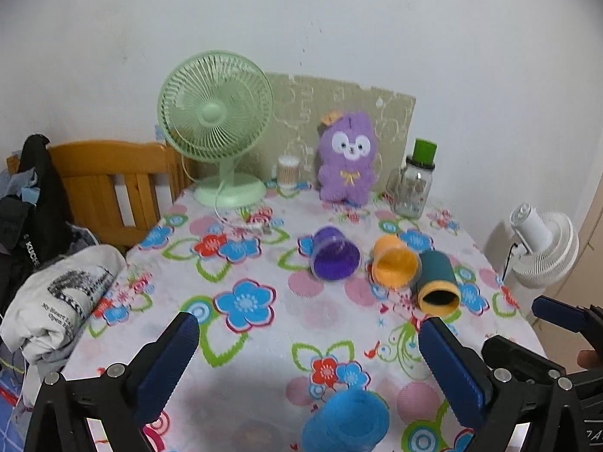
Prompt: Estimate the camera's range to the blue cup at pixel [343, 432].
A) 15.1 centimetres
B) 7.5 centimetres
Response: A

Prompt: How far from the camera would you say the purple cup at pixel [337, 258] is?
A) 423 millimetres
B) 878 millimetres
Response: A

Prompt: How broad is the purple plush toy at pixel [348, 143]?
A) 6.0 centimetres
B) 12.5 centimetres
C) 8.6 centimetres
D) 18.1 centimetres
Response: B

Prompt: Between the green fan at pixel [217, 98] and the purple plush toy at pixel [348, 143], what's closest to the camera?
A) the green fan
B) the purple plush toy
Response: A

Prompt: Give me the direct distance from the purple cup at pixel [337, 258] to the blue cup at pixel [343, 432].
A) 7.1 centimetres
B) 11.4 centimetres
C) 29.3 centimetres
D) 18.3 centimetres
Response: C

